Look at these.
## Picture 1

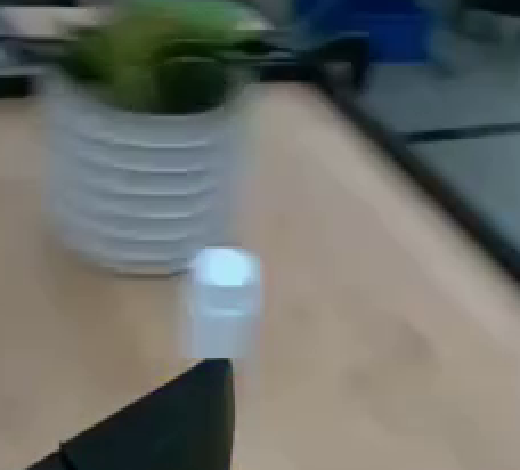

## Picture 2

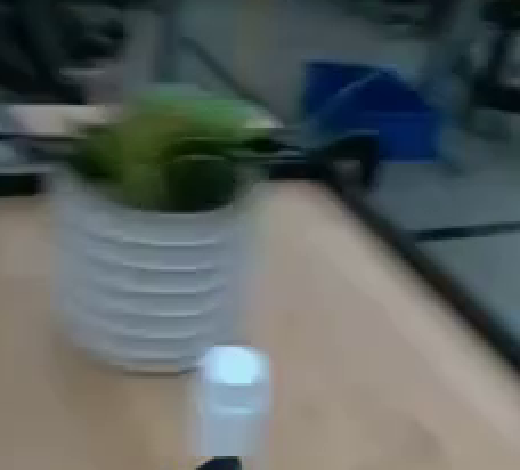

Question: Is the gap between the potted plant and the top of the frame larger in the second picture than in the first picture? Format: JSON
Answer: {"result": "yes"}

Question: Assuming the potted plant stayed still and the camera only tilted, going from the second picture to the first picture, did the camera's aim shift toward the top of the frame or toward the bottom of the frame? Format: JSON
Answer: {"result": "toward the bottom of the frame"}

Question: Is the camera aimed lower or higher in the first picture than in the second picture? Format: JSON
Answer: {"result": "lower"}

